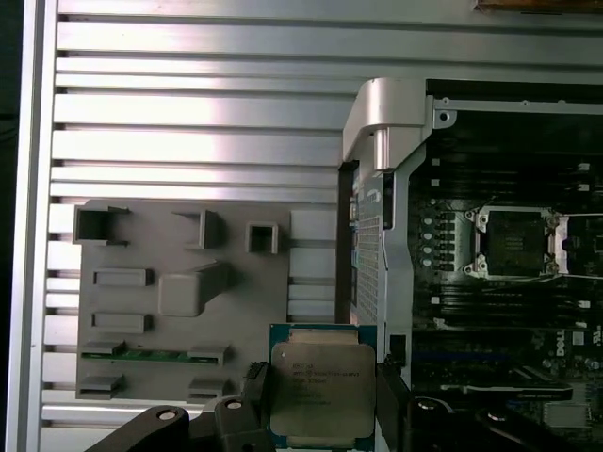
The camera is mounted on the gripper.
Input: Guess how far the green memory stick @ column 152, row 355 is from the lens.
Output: That's 37.3 cm.
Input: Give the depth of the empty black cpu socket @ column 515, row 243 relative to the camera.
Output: Depth: 37.6 cm.
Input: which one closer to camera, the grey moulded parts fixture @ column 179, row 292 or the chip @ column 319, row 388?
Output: The closer one is the chip.
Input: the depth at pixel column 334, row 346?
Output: Pixel column 334, row 346 sits about 15.3 cm away.
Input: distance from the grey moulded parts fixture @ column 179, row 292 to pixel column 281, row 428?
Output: It comes to 12.9 cm.
